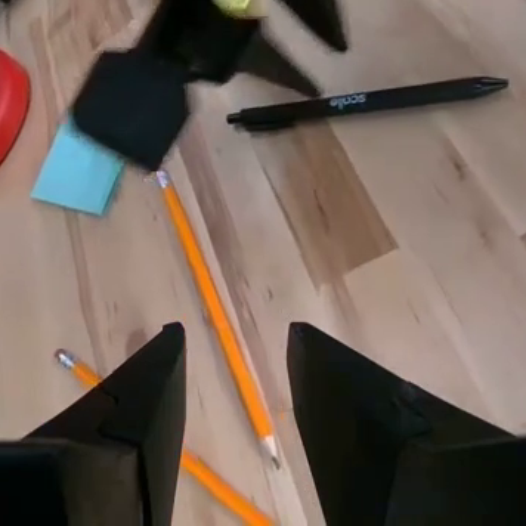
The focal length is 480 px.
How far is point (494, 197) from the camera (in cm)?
21.1
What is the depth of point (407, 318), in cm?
21.3
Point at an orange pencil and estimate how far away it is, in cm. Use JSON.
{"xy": [234, 501], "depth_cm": 22.1}
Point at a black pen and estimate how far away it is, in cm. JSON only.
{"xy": [277, 117], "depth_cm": 27.7}
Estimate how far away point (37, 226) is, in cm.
35.7
